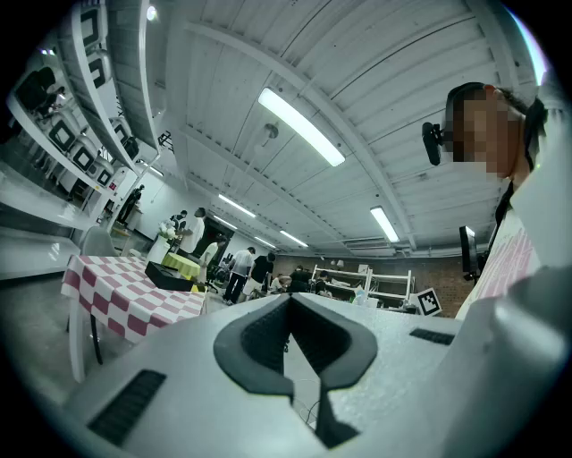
> Depth reading at the spot at pixel column 284, row 188? Roughly is fine. Use a full sentence.
The camera's distance to the spot at pixel column 284, row 188 comes out to 3.1 m.
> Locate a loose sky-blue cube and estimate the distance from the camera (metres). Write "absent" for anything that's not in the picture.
absent
> In terms of distance from the camera, by what margin does the spot at pixel column 404, row 265 exceed the spot at pixel column 237, row 155? Roughly is fine. Use a full sentence.
How much farther the spot at pixel column 404, row 265 is than the spot at pixel column 237, row 155 from the camera: 0.5 m.
> Say how far the spot at pixel column 212, row 187 is from the box at column 169, row 276. Roughly is fine. Use a full sentence. Write "absent" for anything that's not in the picture.
The direct distance between the spot at pixel column 212, row 187 and the box at column 169, row 276 works out to 4.4 m.
